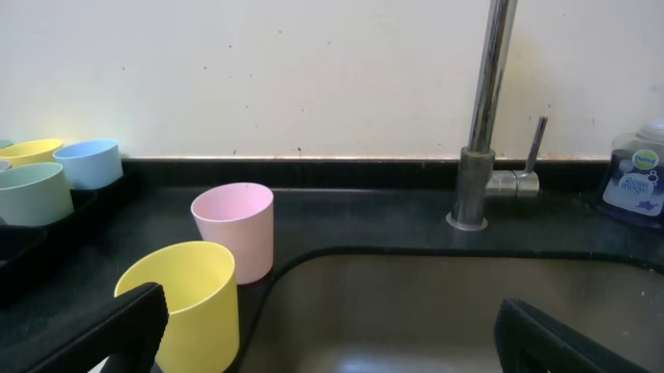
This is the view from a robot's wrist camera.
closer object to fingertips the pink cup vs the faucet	The pink cup
